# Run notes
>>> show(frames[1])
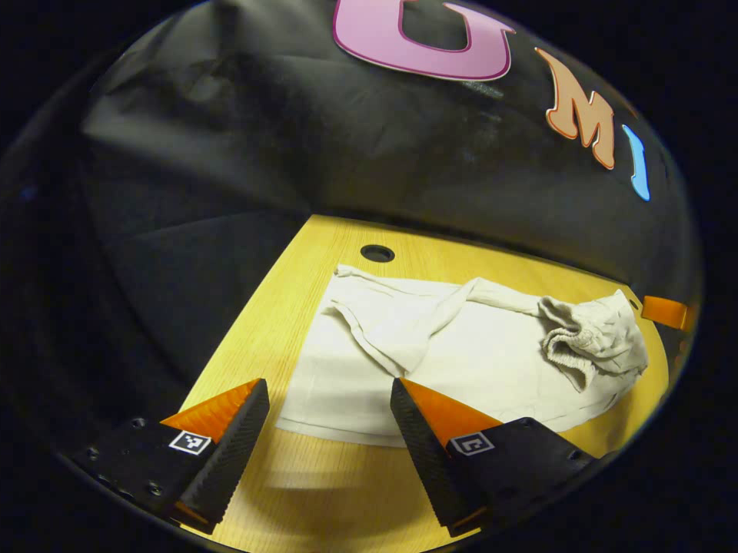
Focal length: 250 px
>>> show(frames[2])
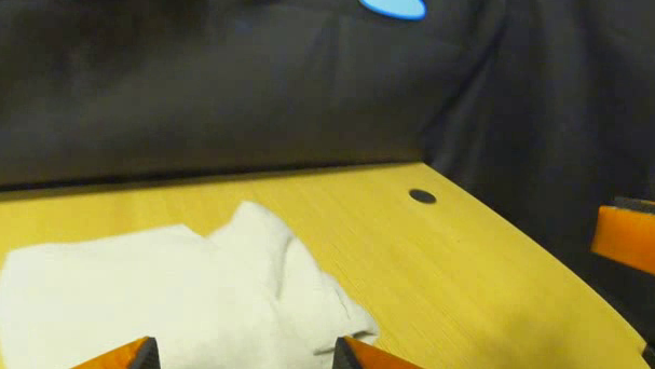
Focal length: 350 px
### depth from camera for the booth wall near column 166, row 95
15.7 inches

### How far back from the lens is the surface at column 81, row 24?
10.9 inches

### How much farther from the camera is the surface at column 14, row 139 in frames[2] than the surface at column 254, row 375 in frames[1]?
5.1 inches

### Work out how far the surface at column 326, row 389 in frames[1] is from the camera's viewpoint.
6.8 inches

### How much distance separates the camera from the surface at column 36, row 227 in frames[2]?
12.8 inches

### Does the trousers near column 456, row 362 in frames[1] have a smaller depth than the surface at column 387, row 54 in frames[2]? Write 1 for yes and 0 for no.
1

